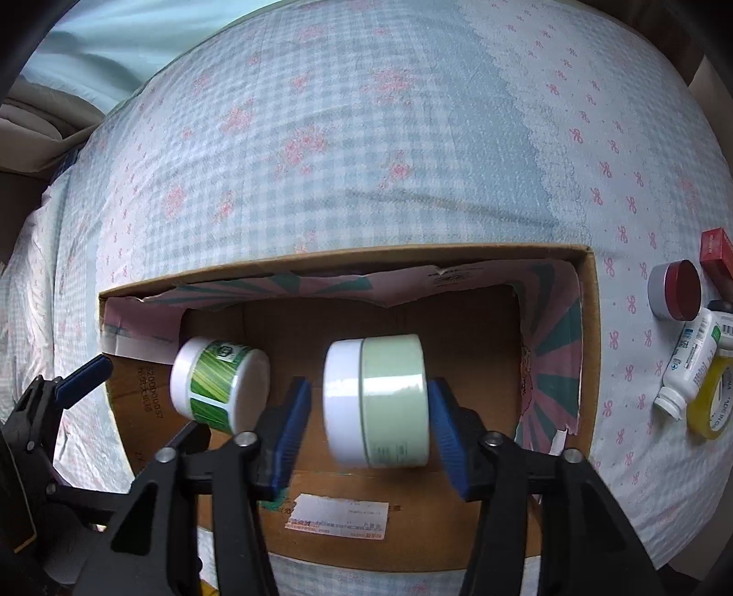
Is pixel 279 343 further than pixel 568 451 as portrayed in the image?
Yes

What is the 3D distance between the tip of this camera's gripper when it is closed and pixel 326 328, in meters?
0.087

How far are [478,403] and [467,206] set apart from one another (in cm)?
14.4

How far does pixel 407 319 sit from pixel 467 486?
0.457 feet

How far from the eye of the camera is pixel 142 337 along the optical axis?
18.3 cm

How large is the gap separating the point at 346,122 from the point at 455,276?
17.7cm

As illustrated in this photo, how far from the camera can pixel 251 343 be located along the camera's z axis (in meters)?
0.221

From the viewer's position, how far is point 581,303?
94 millimetres

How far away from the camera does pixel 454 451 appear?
7.8 cm

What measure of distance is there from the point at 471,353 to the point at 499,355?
0.021m

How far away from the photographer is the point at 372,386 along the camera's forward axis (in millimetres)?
107

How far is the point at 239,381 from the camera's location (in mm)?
158

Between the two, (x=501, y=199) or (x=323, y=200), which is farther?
(x=323, y=200)

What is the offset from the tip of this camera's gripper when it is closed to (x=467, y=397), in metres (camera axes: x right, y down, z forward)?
(0.071, 0.024, 0.058)

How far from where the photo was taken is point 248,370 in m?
0.166

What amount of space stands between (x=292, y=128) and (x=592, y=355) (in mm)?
282

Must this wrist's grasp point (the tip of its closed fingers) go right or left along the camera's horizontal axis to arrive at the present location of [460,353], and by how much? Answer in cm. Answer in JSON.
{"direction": "right", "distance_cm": 6.5}

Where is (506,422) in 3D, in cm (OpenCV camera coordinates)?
(10.5, 8.1, 18.1)

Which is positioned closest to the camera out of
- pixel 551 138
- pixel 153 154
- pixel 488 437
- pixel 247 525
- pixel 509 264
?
pixel 247 525

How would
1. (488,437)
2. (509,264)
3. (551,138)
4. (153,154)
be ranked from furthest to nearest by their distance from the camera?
(153,154) → (551,138) → (509,264) → (488,437)

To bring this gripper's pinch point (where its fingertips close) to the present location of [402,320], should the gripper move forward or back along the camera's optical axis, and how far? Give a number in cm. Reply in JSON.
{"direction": "forward", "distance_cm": 6.6}

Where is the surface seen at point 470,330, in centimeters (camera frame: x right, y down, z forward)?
(7.2, 1.2, 18.6)

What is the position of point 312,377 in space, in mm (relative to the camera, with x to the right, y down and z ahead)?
(-42, 49, 210)

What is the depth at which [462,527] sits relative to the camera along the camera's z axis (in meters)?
0.125

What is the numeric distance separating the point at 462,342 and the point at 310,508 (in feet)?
0.519

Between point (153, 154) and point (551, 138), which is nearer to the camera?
point (551, 138)

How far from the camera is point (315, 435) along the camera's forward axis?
211mm
